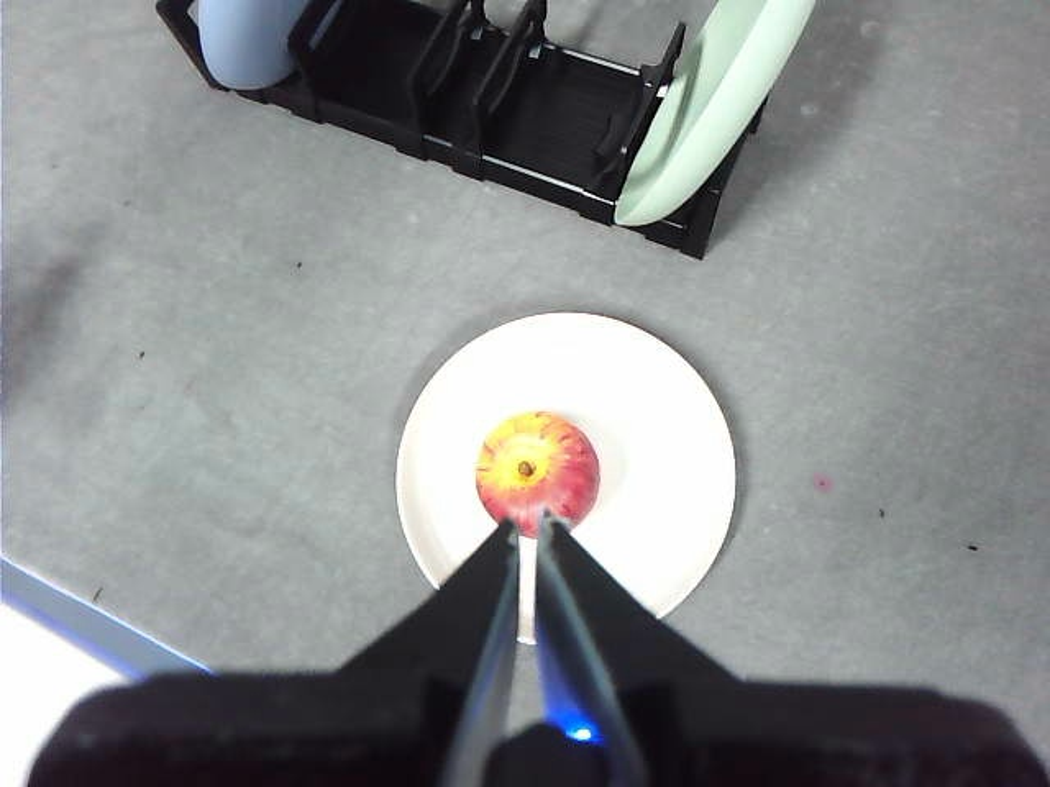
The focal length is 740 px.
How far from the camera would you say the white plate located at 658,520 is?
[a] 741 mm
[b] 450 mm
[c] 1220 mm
b

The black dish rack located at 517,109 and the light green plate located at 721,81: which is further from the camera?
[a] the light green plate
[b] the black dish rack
b

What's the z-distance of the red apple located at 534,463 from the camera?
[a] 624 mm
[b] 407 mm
b

